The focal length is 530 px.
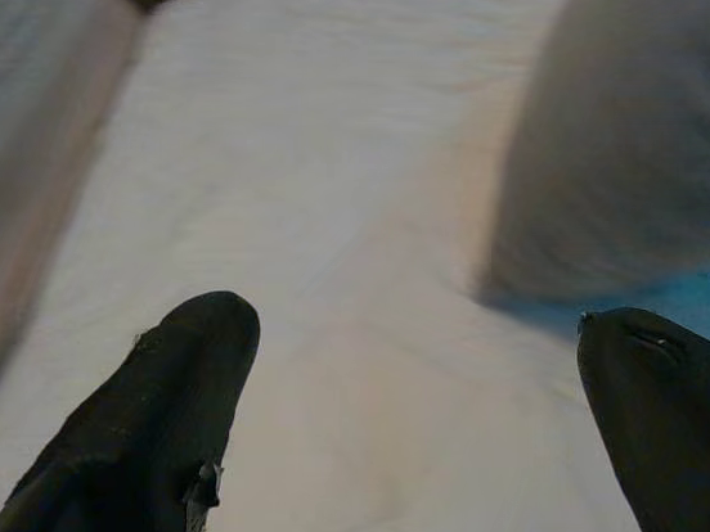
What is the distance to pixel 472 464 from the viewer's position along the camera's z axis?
0.25m

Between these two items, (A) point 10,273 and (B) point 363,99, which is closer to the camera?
(A) point 10,273

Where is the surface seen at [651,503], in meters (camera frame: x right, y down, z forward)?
(0.044, 0.035, 0.075)

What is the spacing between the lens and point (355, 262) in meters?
0.37

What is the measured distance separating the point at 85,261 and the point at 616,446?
447 millimetres

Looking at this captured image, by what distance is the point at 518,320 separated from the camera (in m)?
0.30

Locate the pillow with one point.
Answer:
[651,129]

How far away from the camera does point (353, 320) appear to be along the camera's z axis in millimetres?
331

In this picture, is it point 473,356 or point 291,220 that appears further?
point 291,220

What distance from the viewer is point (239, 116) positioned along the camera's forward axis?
0.56m

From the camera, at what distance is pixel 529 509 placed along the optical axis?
235 mm

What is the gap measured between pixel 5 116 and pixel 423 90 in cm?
40.2

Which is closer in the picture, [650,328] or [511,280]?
[650,328]

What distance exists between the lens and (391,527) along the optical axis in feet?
0.79

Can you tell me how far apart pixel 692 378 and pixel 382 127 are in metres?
0.44

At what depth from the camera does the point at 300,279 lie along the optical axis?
0.37m

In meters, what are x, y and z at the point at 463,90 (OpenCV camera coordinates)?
(0.103, -0.166, 0.500)

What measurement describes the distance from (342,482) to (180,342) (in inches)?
8.20
